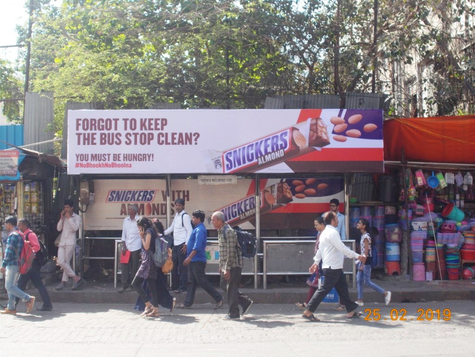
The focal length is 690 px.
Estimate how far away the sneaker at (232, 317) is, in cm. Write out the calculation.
Edges: (223, 317), (239, 318)
Real size across the line of sight ≈ 25.1 cm
Size in the image = √((239 - 223)² + (318 - 317)²) = 16 px
Depth = focal length · real size / size in the image = 690 · 25.1 / 16 = 1082.4 cm
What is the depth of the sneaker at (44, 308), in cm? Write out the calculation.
Edges: (37, 308), (52, 309)
Real size across the line of sight ≈ 24.7 cm
Size in the image = √((52 - 37)² + (309 - 308)²) = 15 px
Depth = focal length · real size / size in the image = 690 · 24.7 / 15 = 1136.2 cm
